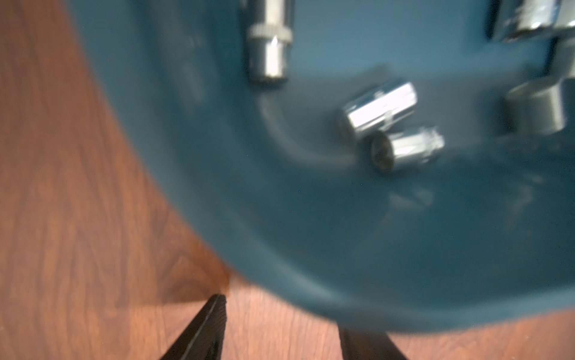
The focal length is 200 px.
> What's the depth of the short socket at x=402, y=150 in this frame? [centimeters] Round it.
The short socket at x=402, y=150 sits 8 centimeters from the camera.
